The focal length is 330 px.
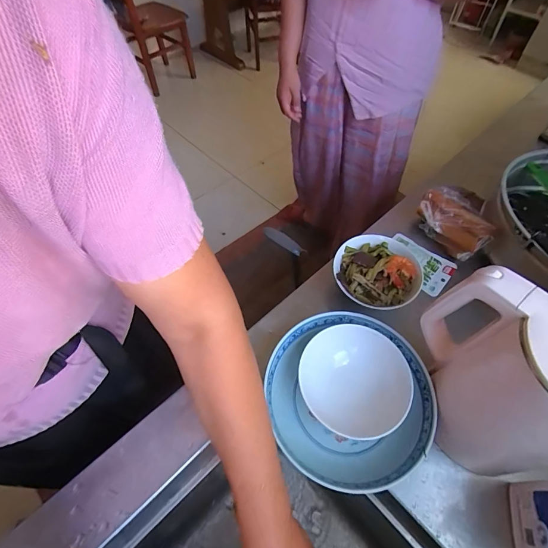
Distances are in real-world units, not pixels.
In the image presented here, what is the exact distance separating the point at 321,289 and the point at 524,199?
500 millimetres

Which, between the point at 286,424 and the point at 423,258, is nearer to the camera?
the point at 286,424

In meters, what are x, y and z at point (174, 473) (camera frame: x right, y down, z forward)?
(-0.132, 0.263, 0.460)

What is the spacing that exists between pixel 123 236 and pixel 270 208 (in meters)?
1.589

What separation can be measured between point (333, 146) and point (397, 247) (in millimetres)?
580

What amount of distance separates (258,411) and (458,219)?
0.510 m

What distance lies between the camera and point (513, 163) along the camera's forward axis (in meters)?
0.635

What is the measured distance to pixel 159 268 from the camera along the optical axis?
253mm

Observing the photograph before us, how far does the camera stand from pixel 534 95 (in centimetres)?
97.3

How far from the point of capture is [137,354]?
544mm

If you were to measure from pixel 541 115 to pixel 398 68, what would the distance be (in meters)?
0.538

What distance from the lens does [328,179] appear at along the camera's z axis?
4.001 ft

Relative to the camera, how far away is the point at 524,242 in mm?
525

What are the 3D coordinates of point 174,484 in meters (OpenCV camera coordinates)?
(-0.130, 0.276, 0.458)

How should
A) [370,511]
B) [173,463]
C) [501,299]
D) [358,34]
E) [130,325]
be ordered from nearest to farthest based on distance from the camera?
[501,299]
[173,463]
[130,325]
[370,511]
[358,34]

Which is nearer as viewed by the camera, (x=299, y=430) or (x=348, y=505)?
(x=299, y=430)

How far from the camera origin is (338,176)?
1.163m

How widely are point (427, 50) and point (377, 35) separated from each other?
148 mm

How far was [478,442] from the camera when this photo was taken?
1.428 feet

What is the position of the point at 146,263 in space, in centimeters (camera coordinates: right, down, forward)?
(-9.3, -0.8, 24.5)

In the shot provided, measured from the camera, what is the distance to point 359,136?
943 mm

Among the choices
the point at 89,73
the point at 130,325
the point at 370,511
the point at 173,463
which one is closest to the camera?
the point at 89,73

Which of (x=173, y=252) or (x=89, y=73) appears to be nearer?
(x=89, y=73)
